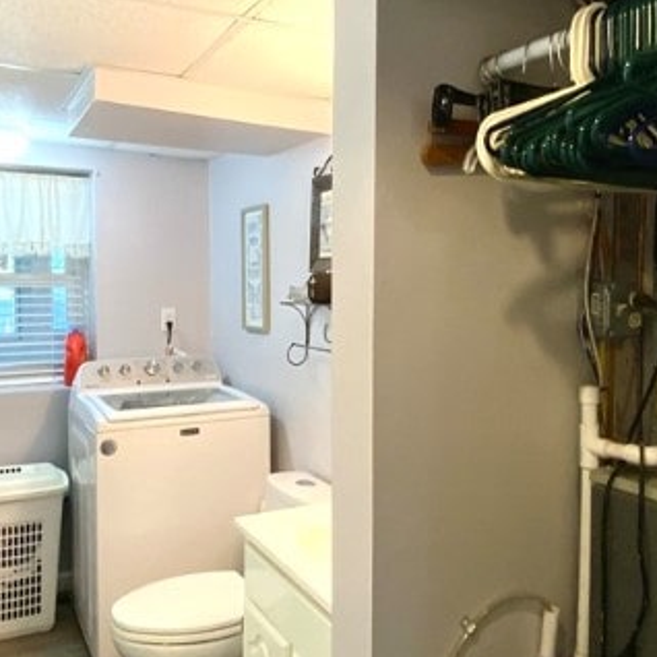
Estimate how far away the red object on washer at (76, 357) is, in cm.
320.9
